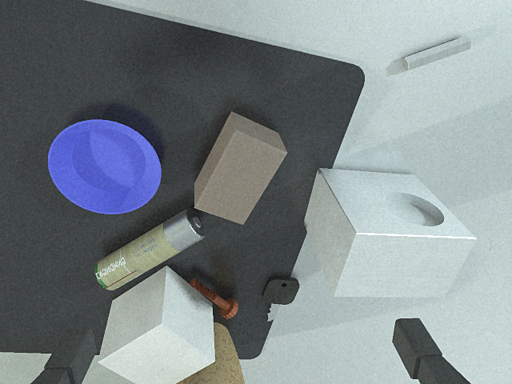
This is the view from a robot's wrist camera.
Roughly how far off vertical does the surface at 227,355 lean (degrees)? 8 degrees
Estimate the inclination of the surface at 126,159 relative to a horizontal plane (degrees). 0 degrees
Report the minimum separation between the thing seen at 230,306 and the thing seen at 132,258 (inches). 1.2 inches
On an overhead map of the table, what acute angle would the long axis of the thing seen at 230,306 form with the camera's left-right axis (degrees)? 52 degrees
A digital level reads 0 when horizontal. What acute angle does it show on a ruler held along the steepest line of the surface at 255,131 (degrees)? 90 degrees
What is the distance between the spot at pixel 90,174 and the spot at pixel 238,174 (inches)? 3.3 inches
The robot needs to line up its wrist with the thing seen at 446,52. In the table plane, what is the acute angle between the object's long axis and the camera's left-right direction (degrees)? 17 degrees
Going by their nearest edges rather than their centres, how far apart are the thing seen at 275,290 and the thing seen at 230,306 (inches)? 0.7 inches
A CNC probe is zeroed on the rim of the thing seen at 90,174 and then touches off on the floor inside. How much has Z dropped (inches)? 0.4 inches
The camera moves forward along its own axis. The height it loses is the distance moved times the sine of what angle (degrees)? 57 degrees
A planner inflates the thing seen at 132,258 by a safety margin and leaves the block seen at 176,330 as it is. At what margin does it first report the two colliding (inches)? 0.5 inches
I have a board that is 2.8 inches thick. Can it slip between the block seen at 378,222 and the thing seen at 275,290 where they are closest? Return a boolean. False
